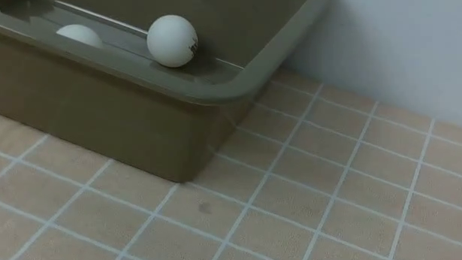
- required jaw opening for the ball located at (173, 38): 1.6in
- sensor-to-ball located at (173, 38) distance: 20.8in
